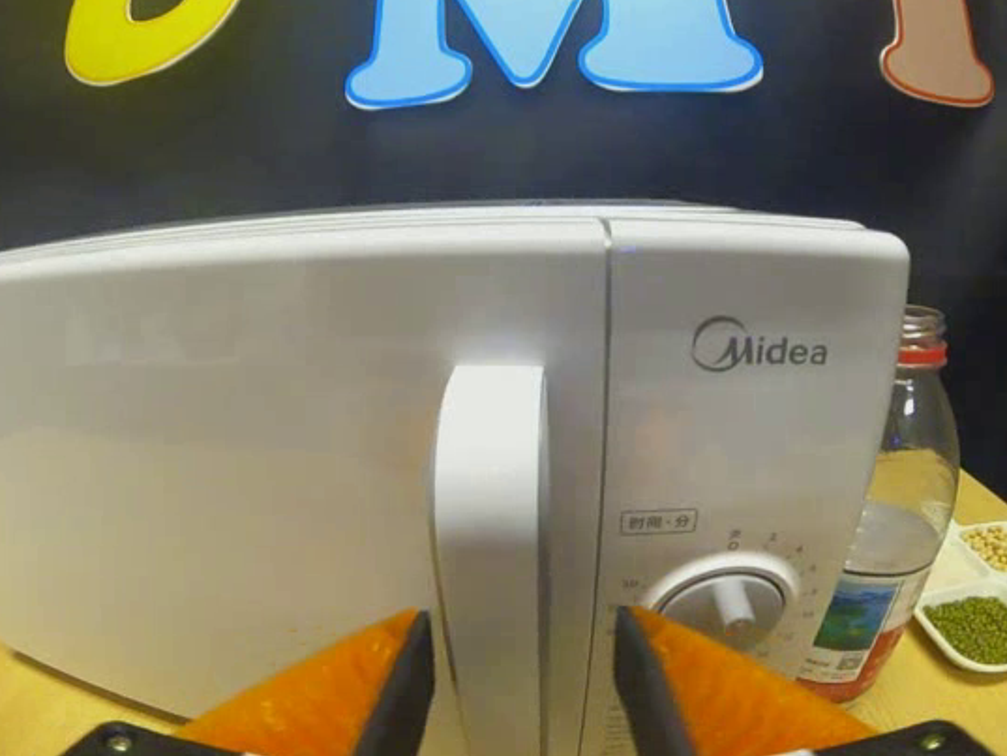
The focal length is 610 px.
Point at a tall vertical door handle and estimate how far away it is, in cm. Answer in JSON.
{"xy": [492, 558], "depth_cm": 10.8}
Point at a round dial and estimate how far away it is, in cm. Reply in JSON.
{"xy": [726, 599], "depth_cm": 14.0}
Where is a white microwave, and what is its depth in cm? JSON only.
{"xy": [366, 464], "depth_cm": 13.0}
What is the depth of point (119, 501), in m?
0.138
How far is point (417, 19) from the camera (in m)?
0.437
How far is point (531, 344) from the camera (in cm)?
12.1
